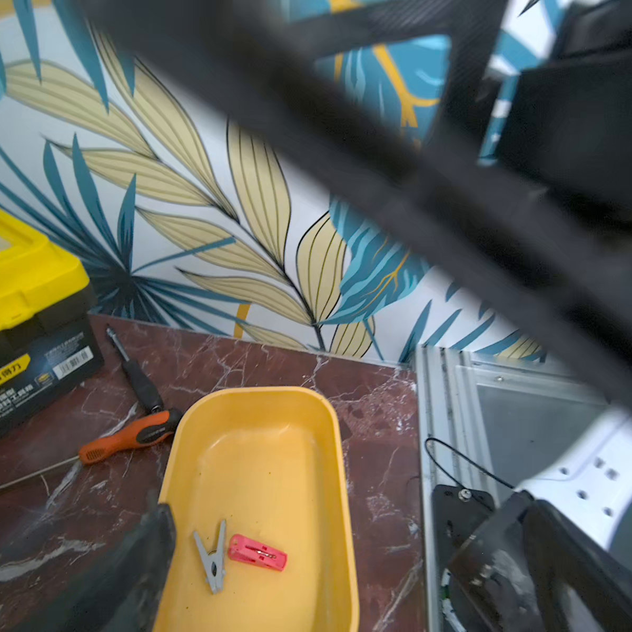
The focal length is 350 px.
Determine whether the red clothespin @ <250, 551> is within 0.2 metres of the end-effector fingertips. No.
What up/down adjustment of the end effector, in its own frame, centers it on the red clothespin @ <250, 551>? Down: 0.245 metres.
